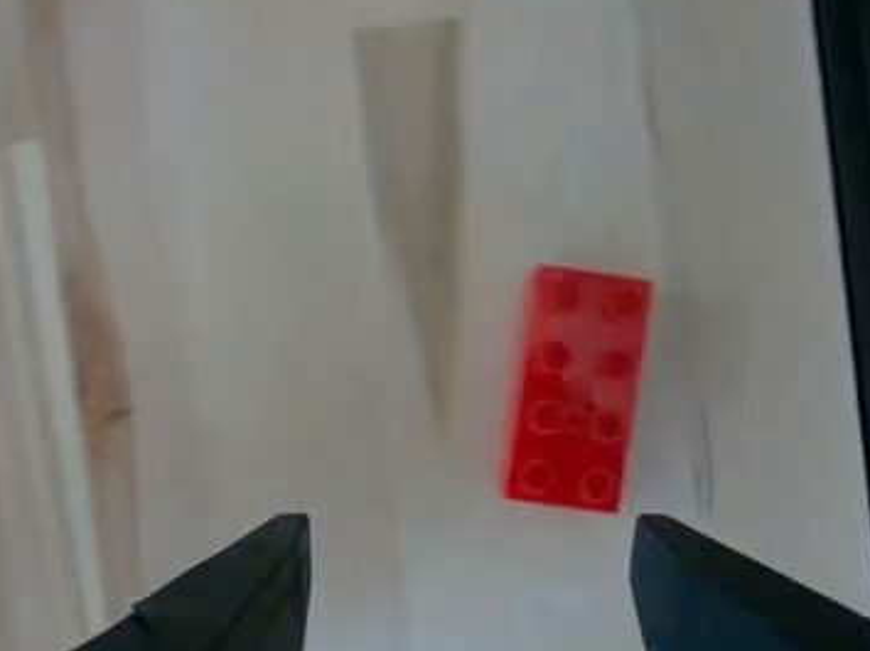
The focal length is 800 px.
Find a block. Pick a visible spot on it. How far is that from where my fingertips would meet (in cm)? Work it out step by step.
Where the fingertips would meet: at (485, 557), depth ≈ 11.0 cm
Block: at (578, 389), depth ≈ 21.3 cm
Forward = object depth - fingertip depth = 21.3 - 11.0 = 10.3 cm
Right of the fingertips ≈ 3.4 cm
Down from the fingertips ≈ -2.7 cm
Straight-line distance = sqrt(forward^2 + right^2 + down^2) = sqrt(10.3^2 + 3.4^2 + (-2.7)^2) = 11.2 cm
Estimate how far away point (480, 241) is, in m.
0.24
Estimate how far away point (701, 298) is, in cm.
24.1
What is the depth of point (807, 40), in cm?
23.8
